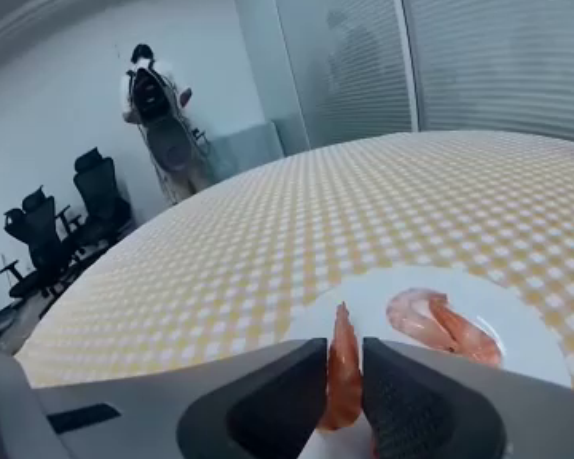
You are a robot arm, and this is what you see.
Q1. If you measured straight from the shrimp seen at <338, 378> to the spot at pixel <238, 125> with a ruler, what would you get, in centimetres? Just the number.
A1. 279.8

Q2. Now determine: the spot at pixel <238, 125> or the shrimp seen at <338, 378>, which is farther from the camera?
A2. spot at pixel <238, 125>

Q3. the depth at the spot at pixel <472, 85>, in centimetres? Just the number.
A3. 49.1

